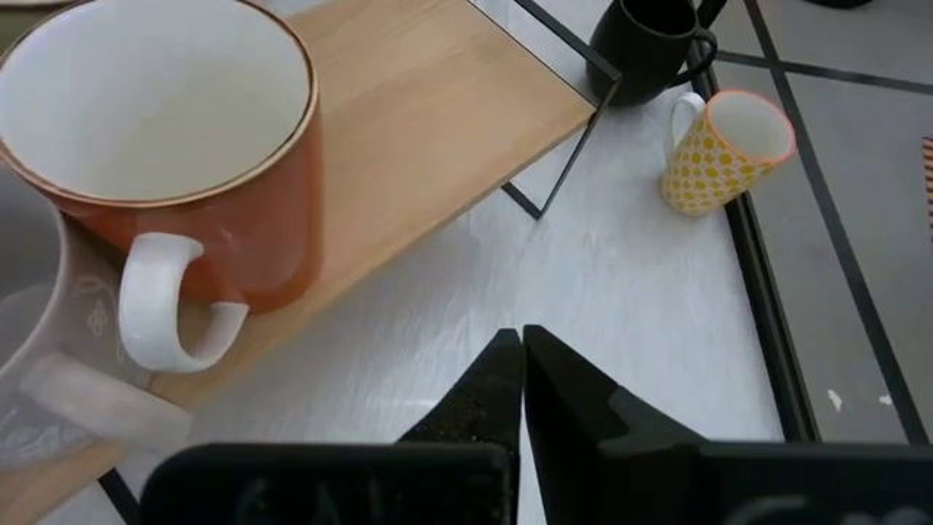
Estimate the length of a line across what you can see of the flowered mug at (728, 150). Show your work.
Physical size ≈ 10.3 cm
Edge pixels: (728, 91), (728, 200)
Size in pixels = 200 - 91 = 109 px
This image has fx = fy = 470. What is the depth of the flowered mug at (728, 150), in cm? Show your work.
Distance from the camera = focal length · physical size / size in pixels = 470 · 10.3 / 109 = 44.4 cm
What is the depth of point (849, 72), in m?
2.148
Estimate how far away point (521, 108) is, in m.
0.332
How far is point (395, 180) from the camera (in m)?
0.290
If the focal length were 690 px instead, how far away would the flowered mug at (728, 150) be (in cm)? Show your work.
Distance from the camera = focal length · physical size / size in pixels = 690 · 10.3 / 109 = 65.2 cm
